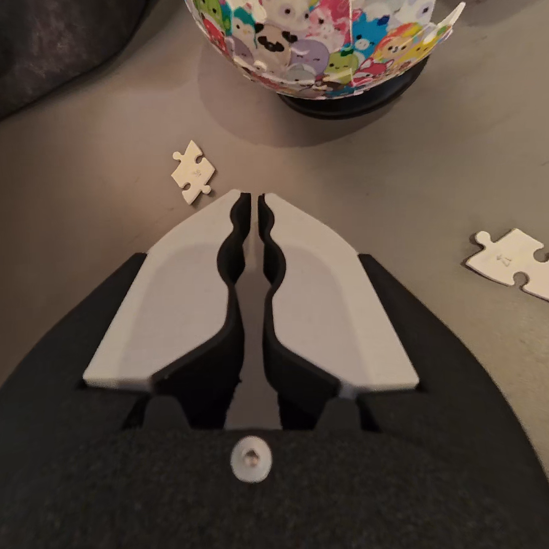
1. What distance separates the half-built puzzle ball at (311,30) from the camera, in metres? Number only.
0.100
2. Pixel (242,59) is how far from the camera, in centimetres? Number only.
12.3
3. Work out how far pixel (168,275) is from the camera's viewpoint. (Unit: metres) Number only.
0.086
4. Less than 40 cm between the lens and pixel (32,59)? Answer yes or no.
yes
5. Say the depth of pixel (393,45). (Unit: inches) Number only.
4.3
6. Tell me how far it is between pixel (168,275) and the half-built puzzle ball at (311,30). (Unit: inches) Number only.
3.5
